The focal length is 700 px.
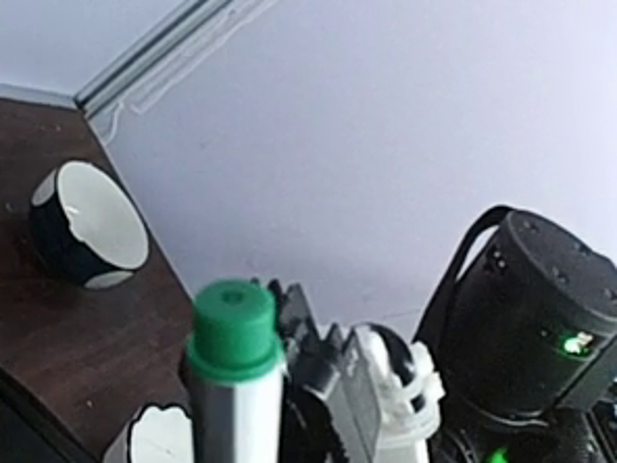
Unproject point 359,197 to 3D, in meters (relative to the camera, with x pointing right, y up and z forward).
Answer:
(0.057, 0.038, 0.789)

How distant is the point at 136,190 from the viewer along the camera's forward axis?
87.1 cm

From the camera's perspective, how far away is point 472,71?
744mm

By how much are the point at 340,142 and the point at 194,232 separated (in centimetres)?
21.1

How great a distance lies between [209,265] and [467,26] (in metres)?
0.414

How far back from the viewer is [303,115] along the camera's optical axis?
0.804 m

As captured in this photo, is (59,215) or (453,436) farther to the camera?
(59,215)

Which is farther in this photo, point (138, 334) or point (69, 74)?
point (69, 74)

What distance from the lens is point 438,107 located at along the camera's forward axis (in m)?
0.758

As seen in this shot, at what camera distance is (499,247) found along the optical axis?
0.749ft

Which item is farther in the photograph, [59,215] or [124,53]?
[124,53]

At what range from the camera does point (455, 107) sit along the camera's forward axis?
2.468ft

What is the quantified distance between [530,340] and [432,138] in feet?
1.848

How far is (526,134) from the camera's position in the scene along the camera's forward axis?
73.0 centimetres

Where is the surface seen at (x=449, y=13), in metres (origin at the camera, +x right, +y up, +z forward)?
(0.161, 0.239, 0.748)

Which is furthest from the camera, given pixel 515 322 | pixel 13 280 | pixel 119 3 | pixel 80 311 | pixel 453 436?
pixel 119 3

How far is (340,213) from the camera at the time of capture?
0.795 metres

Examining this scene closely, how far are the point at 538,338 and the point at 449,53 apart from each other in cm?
58.6

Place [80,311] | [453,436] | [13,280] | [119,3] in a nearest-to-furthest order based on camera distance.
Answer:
1. [453,436]
2. [13,280]
3. [80,311]
4. [119,3]

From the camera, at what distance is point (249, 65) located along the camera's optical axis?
82.3cm

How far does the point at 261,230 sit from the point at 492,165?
277 millimetres

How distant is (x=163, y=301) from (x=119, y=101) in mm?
282

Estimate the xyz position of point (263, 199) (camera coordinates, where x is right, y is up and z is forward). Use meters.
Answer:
(-0.053, 0.038, 0.823)
